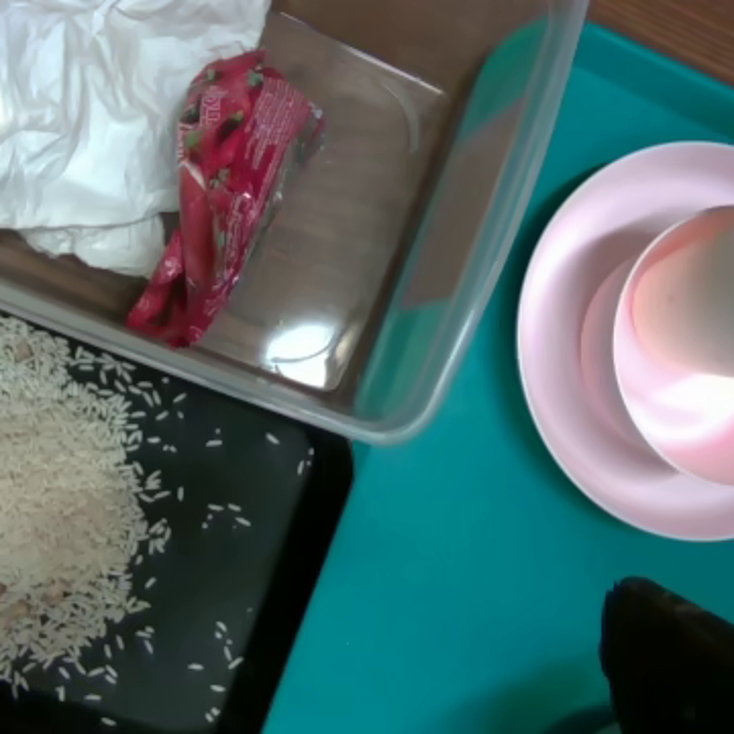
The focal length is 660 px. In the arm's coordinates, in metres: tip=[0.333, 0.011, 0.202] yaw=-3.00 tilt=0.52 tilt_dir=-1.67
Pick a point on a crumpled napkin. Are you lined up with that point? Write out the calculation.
Crumpled napkin: at (74, 102)
Spot straight below the gripper: (224, 462)
Offset right in the picture ≈ -0.063 m
Offset up in the picture ≈ 0.145 m
Picture right, in the arm's axes = (cos(yaw), sin(yaw)) = (cos(-3.00), sin(-3.00)) = (-0.990, -0.141)
Picture up, in the arm's axes = (-sin(yaw), cos(yaw)) = (0.141, -0.990)
Move = offset right × picture right + offset up × picture up = -0.063 × (-0.990, -0.141) + 0.145 × (0.141, -0.990) = (0.083, -0.135) m
Goal = tip + move = (0.333, 0.011) + (0.083, -0.135) = (0.416, -0.124) m
Distance to move = √(0.083² + (-0.135)²) = 0.158 m
Lined up (within 0.02 m)? 0.158 ≥ 0.02, so no
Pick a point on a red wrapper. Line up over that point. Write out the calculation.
Red wrapper: at (227, 194)
Spot straight below the gripper: (224, 462)
Offset right in the picture ≈ -0.003 m
Offset up in the picture ≈ 0.105 m
Picture right, in the arm's axes = (cos(yaw), sin(yaw)) = (cos(-3.00), sin(-3.00)) = (-0.990, -0.141)
Picture up, in the arm's axes = (-sin(yaw), cos(yaw)) = (0.141, -0.990)
Move = offset right × picture right + offset up × picture up = -0.003 × (-0.990, -0.141) + 0.105 × (0.141, -0.990) = (0.018, -0.104) m
Goal = tip + move = (0.333, 0.011) + (0.018, -0.104) = (0.351, -0.093) m
Distance to move = √(0.018² + (-0.104)²) = 0.106 m
Lined up before moving (within 0.02 m)? 0.106 ≥ 0.02, so no
